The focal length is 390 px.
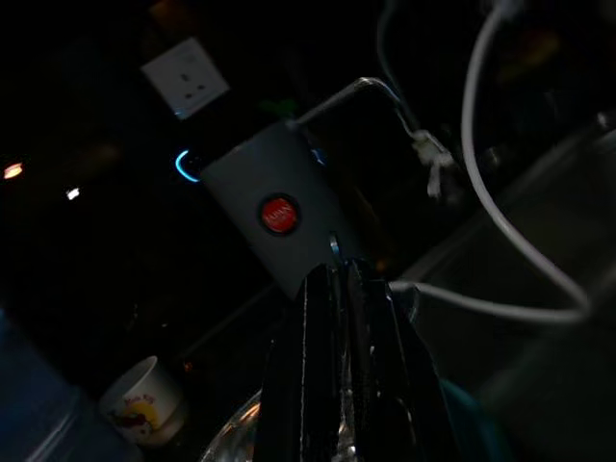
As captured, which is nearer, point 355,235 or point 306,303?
point 306,303

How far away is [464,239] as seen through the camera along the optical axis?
54.6cm

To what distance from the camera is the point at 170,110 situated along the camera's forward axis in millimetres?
529

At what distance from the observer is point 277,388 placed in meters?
0.067

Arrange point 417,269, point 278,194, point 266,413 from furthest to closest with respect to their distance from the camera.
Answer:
point 417,269 > point 278,194 > point 266,413

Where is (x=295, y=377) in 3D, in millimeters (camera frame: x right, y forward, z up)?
(-3, 67, -26)

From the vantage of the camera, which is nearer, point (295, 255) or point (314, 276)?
point (314, 276)

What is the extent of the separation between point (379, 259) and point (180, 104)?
0.345 m

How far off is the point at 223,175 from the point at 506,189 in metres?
0.418

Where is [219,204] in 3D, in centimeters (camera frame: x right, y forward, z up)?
(-10.3, 44.2, 2.6)

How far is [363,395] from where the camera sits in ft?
0.224

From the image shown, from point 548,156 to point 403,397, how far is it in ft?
2.166

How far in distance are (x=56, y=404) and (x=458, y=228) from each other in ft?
1.765

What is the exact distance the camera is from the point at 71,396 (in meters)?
0.424

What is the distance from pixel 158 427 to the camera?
46.4 cm

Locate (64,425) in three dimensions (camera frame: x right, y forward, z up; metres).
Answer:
(-0.231, 0.365, -0.186)

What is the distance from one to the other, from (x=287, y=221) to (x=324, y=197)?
0.054 metres

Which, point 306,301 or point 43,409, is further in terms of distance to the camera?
point 43,409

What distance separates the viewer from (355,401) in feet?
0.230

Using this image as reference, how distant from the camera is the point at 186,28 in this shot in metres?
0.526

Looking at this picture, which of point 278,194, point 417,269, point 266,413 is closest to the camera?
point 266,413

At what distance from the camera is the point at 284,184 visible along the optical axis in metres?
0.418

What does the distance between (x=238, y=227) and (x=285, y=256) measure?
0.064m
